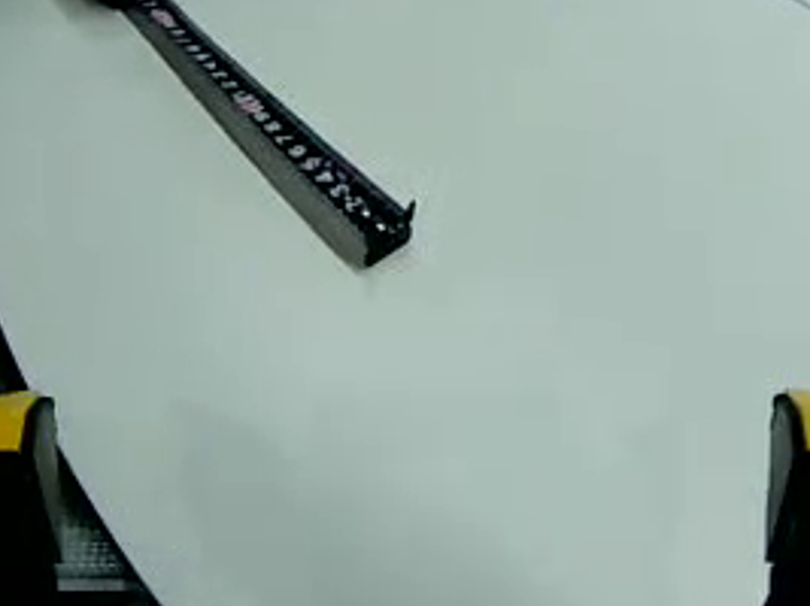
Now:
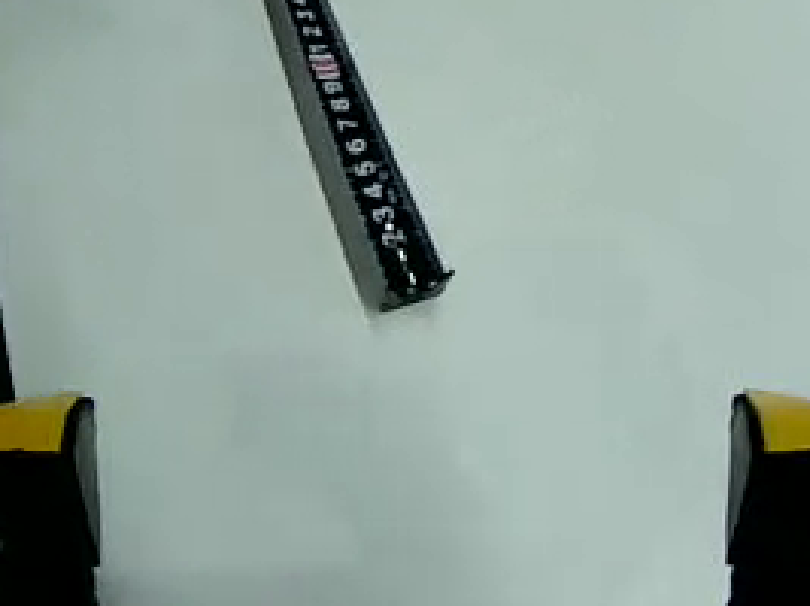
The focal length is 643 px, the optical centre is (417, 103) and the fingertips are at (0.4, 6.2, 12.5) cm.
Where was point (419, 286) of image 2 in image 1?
[391, 231]
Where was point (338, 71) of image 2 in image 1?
[261, 105]
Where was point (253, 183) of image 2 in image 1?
[218, 205]
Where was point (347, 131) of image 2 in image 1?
[286, 142]
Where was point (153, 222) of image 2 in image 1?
[139, 258]
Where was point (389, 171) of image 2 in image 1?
[331, 159]
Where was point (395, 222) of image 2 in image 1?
[351, 193]
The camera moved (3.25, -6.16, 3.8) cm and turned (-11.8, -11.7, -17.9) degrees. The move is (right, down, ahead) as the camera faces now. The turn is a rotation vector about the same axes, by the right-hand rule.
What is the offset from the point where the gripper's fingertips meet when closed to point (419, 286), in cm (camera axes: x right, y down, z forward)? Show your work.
Same point in image 1: (391, 231)
Lens distortion: small
Without the rotation = (391, 231) rotated by (11.8, 11.7, 17.9) degrees = (503, 105)
Parallax in y = 105 - 286 = -181 px
Pixels from centre = 105 - 103 = 2 px
Depth = (focal length × move down - pixels from centre × move ahead) / parallax = (643 × (-6.16) - 2 × 3.8) / (-181) = (-3960.88 - 7.6) / (-181) = -3968.48 / (-181) = 21.9 cm
Right of the camera ≈ 0.1 cm
Down from the camera ≈ 6.4 cm
Offset = (right, down, depth) - fingertips = (0.1, 6.4, 21.9) - (0.4, 6.2, 12.5) = (-0.3, 0.2, 9.4) cm
Between the fingers? no
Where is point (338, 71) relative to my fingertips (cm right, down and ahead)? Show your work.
Same point in image 1: (261, 105)
Lens distortion: small
Without the rotation = (261, 105) rotated by (11.8, 11.7, 17.9) degrees = (419, -54)
Parallax in y = -54 - 71 = -125 px
Pixels from centre = -54 - 103 = -157 px
Depth = (focal length × move down - pixels from centre × move ahead) / parallax = (643 × (-6.16) - (-157) × 3.8) / (-125) = (-3960.88 - (-596.6)) / (-125) = -3364.28 / (-125) = 26.9 cm
Right of the camera = (x - centre x) × depth / focal length = (338 - 417) × 26.9 / 643 = -3.3 cm
Down from the camera = (y - centre y) × depth / focal length = (71 - 103) × 26.9 / 643 = -1.3 cm
Offset = (right, down, depth) - fingertips = (-3.3, -1.3, 26.9) - (0.4, 6.2, 12.5) = (-3.7, -7.5, 14.4) cm
Between the fingers? no
